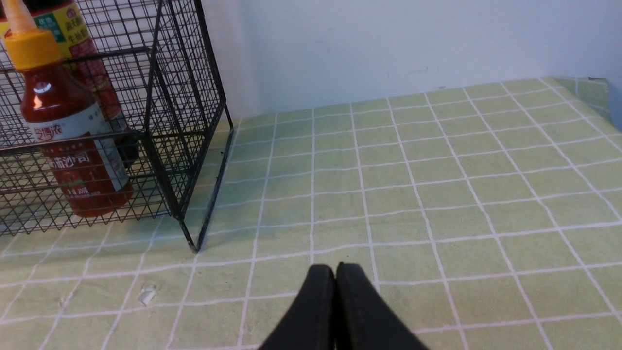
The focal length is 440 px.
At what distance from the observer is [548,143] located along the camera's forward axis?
1.453ft

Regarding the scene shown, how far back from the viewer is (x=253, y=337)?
0.30m

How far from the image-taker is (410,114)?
1.747 ft

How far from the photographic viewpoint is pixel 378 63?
1.831ft

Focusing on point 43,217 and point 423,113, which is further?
point 423,113

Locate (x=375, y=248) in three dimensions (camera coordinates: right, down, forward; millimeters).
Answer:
(44, 52, 350)

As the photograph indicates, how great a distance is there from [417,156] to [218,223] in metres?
0.21

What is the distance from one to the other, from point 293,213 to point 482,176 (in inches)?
7.04

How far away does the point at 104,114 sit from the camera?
0.38 metres

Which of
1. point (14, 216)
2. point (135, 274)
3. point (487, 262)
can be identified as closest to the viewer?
point (487, 262)

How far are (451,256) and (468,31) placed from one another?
1.064 feet

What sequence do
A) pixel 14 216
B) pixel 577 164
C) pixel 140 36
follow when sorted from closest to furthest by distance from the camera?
pixel 577 164 → pixel 14 216 → pixel 140 36

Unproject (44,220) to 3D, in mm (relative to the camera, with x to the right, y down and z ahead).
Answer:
(-279, 38, 448)

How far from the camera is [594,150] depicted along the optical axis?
1.387ft

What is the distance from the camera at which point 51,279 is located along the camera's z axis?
370 millimetres

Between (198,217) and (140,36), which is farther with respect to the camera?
(140,36)

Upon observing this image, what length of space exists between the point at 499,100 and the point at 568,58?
0.369 feet

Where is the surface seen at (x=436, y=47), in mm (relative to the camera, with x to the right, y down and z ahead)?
(143, -168, 547)

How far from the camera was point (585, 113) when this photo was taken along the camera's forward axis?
48.3 centimetres

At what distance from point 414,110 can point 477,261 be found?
0.855 ft

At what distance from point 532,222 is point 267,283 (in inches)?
8.45

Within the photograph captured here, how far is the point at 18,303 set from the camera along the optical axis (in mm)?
352

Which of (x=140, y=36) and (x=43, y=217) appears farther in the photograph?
(x=140, y=36)
